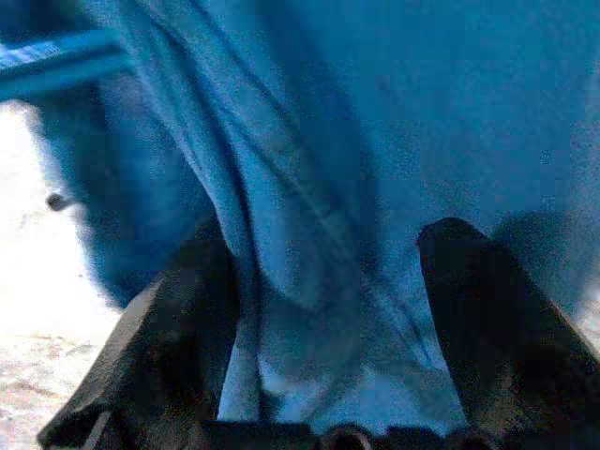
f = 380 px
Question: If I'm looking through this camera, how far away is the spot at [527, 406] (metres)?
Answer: 0.06 metres

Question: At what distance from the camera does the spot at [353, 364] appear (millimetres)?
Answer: 112 millimetres

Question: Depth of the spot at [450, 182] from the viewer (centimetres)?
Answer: 9 centimetres

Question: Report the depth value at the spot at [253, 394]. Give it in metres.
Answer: 0.10 metres

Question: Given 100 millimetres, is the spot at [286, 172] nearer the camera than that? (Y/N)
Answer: Y

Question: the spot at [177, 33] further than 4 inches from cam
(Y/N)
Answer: N

